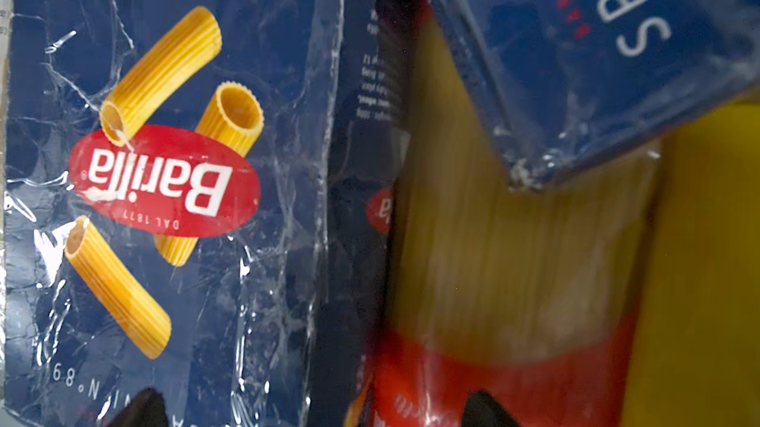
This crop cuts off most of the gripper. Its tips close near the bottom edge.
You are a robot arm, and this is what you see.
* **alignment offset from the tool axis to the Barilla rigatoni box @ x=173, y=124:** Left by 49 millimeters; up by 40 millimeters.
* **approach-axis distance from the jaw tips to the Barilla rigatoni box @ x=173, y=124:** 66 millimeters.
